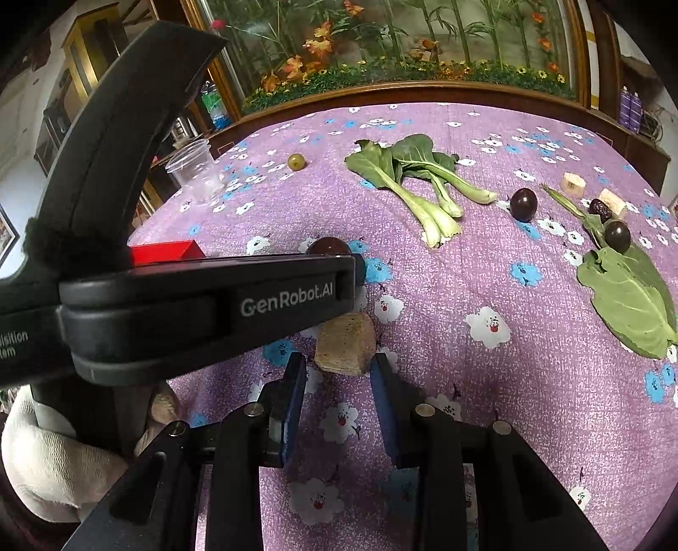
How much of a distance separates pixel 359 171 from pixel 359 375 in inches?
8.19

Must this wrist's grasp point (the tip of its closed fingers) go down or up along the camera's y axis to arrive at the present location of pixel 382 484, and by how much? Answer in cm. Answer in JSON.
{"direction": "down", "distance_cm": 4.7}

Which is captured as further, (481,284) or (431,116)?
(431,116)

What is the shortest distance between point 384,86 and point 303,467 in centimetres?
124.7

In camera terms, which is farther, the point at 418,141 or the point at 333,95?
the point at 333,95

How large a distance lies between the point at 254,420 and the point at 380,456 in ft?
0.208

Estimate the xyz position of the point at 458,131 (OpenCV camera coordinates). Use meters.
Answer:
(0.182, -0.238, 0.300)

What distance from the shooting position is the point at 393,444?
2.63 inches

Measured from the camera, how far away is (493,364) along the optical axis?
108mm

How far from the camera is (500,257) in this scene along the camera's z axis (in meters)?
0.147

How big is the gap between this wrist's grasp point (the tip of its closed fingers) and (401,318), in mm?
43

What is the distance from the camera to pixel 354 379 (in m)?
0.126

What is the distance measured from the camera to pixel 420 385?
11.2 centimetres

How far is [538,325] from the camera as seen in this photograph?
11.3 cm

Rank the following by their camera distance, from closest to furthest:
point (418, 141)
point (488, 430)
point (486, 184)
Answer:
1. point (488, 430)
2. point (486, 184)
3. point (418, 141)

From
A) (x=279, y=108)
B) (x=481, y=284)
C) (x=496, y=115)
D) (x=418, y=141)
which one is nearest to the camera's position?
(x=481, y=284)

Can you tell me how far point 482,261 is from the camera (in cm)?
14.9

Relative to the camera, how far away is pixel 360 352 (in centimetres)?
11.2

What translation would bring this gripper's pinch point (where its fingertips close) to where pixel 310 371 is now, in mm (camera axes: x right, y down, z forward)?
(-14, 6, 4)

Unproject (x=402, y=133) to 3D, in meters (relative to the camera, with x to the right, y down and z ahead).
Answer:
(0.100, -0.237, 0.326)

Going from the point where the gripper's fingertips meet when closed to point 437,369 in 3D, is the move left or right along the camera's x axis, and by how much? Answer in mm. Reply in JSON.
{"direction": "right", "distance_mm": 48}

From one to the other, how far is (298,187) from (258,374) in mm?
212

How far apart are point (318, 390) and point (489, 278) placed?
120mm

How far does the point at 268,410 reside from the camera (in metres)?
0.077

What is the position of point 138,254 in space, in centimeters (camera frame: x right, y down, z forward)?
(-25.0, -4.8, 25.9)

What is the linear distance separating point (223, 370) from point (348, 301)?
0.110 meters

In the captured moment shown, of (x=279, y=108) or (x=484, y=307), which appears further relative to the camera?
(x=279, y=108)
